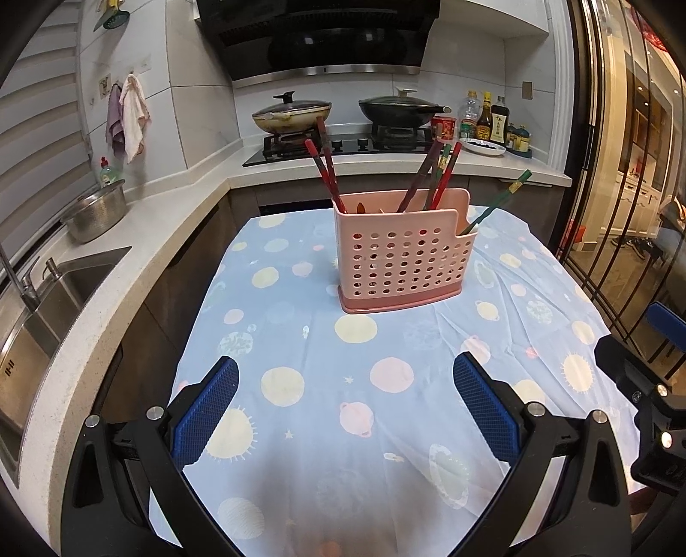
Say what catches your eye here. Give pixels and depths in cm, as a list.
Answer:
- pale blue planet-print cloth (386, 386): 27.2 cm
- green chopstick (497, 202): 29.1 cm
- pink perforated utensil holder (403, 253): 31.1 cm

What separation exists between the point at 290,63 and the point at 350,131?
0.467m

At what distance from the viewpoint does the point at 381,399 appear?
25.9cm

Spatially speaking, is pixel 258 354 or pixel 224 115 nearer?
pixel 258 354

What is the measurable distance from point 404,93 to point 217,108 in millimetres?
782

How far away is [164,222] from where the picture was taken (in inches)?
20.66

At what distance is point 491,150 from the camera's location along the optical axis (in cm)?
82.0

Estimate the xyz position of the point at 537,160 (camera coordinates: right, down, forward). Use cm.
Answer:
(91.0, -55.5, 90.5)

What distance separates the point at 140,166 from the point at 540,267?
3.944 feet

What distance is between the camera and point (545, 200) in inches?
32.33

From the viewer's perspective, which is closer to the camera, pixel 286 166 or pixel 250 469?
pixel 250 469

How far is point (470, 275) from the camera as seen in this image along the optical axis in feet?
1.341

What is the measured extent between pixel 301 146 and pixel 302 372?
0.899 m

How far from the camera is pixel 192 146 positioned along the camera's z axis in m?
0.728

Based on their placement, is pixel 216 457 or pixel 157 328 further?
pixel 157 328

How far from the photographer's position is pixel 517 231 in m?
0.522

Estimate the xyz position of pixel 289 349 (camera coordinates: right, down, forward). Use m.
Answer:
(-0.068, 0.088, 0.315)

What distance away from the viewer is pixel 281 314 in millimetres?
361
